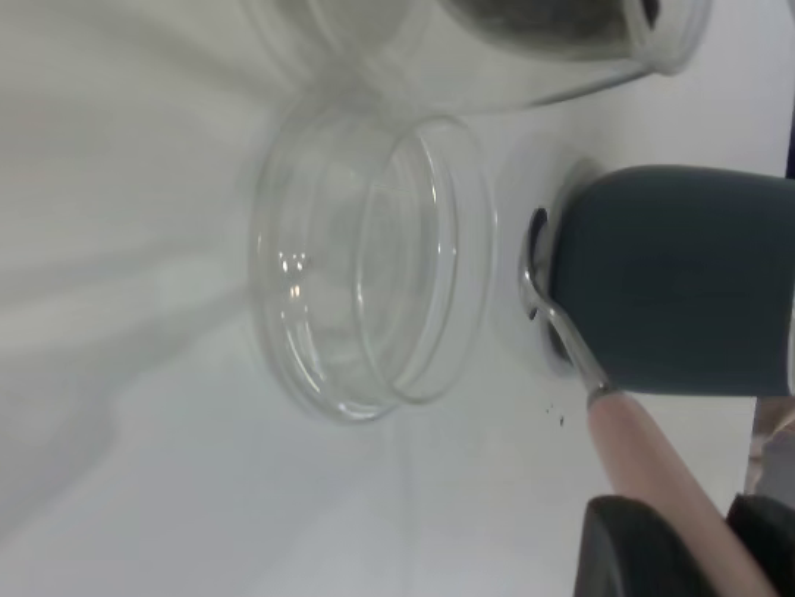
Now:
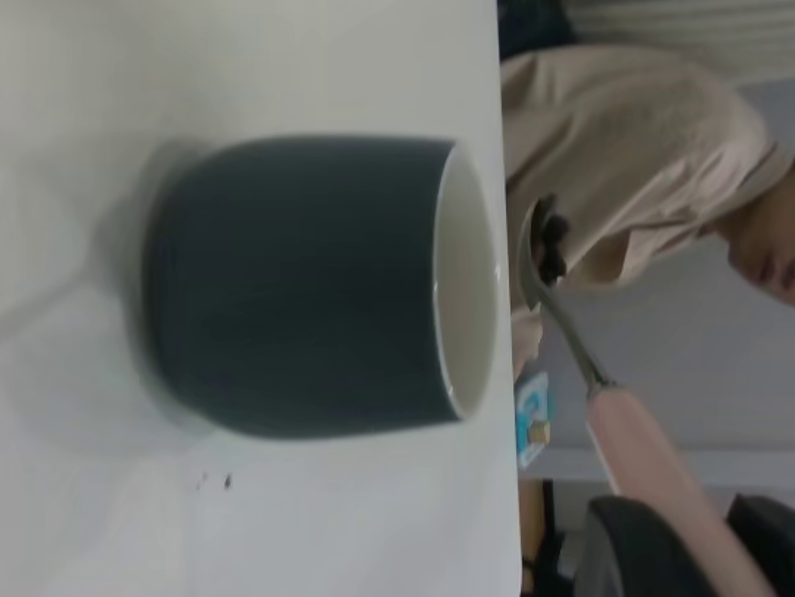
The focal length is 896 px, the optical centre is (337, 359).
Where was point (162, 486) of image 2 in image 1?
[530, 399]
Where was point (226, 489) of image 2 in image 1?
[560, 425]
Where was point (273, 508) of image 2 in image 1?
[578, 466]
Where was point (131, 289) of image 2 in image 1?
[547, 248]
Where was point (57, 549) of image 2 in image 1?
[479, 402]
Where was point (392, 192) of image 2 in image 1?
[775, 204]
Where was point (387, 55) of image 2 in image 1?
[715, 150]
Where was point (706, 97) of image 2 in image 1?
out of view
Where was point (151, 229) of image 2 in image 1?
[566, 212]
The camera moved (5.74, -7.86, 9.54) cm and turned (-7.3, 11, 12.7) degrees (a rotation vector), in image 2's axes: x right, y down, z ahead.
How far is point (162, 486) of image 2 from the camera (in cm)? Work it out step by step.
In image 1: (530, 399)
Lens distortion: small
Without the rotation = (530, 399) rotated by (7.3, -11, -12.7) degrees = (348, 262)
Parallax in y = 262 − 486 = -224 px
Pixels from centre = 262 − 359 = -97 px
Depth = (focal length × move down − pixels from centre × move ahead) ÷ parallax = (896 × (-7.86) − (-97) × 9.54) ÷ (-224) = (-7042.56 − (-925.38)) ÷ (-224) = -6117.18 ÷ (-224) = 27.3 cm
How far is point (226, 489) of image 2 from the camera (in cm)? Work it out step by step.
In image 1: (560, 425)
Lens distortion: small
Without the rotation = (560, 425) rotated by (7.3, -11, -12.7) degrees = (381, 280)
Parallax in y = 280 − 489 = -209 px
Pixels from centre = 280 − 359 = -79 px
Depth = (focal length × move down − pixels from centre × move ahead) ÷ parallax = (896 × (-7.86) − (-79) × 9.54) ÷ (-209) = (-7042.56 − (-753.66)) ÷ (-209) = -6288.9 ÷ (-209) = 30.1 cm
